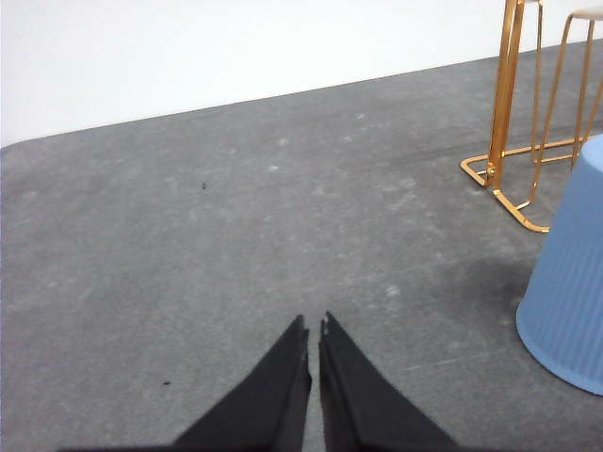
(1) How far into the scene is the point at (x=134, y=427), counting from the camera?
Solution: 230 millimeters.
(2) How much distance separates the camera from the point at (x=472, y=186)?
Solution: 386 millimeters.
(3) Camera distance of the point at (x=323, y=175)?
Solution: 444 millimeters.
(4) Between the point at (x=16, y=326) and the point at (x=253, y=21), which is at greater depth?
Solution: The point at (x=253, y=21).
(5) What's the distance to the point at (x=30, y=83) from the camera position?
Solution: 634 millimeters.
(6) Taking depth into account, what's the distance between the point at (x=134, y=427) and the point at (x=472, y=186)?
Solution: 319 millimeters.
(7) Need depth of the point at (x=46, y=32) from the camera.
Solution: 601 millimeters.
